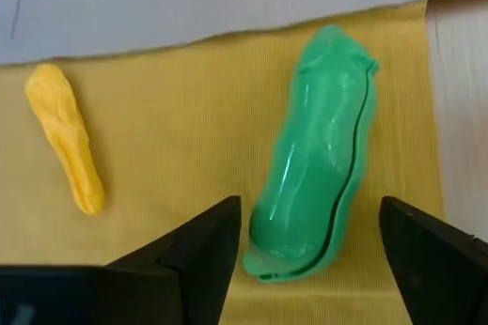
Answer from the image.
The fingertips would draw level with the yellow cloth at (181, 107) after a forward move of 3 centimetres.
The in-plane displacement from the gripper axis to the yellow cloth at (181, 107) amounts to 5 centimetres left and 3 centimetres up.
